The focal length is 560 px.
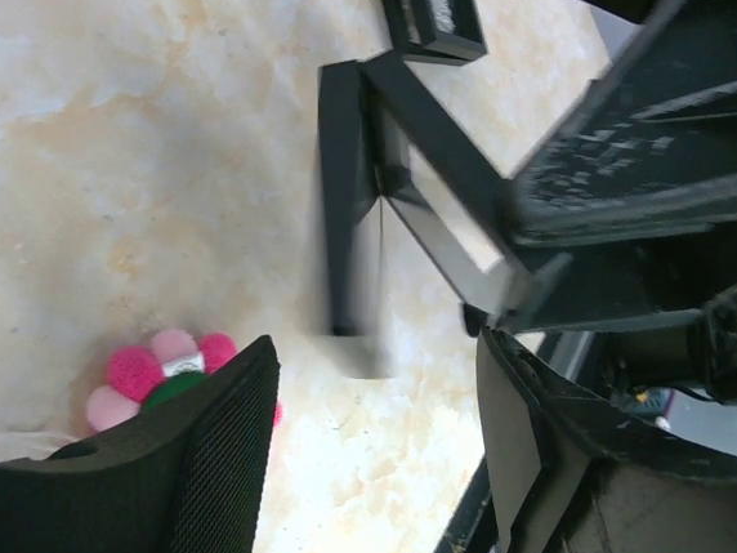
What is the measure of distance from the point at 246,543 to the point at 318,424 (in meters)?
0.138

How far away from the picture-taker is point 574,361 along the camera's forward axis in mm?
411

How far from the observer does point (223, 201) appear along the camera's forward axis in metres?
0.231

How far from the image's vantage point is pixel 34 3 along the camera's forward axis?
19.1 cm

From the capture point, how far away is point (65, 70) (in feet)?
0.641

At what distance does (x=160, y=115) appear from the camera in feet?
0.712

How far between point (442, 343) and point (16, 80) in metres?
0.229

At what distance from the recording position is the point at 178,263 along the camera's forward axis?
0.703 feet

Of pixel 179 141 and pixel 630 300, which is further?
pixel 179 141

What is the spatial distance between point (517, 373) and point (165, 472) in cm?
7.6

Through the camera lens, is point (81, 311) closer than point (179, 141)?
Yes

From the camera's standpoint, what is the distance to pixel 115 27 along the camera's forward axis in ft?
0.688

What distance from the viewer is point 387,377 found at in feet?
0.920

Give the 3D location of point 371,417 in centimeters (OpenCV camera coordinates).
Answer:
(0.2, 6.8, 27.0)

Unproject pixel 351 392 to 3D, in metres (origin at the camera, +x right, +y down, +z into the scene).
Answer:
(-0.008, 0.055, 0.263)

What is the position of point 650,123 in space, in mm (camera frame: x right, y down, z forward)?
(61, -33, 118)

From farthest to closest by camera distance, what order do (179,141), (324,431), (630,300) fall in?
(324,431) > (179,141) > (630,300)

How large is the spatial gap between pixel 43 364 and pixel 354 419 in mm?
134

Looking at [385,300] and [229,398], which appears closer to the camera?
[229,398]

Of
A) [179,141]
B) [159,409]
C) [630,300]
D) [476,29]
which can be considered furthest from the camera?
[476,29]

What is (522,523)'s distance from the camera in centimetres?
9.6

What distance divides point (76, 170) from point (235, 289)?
7.2cm

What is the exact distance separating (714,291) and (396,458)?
0.166 meters
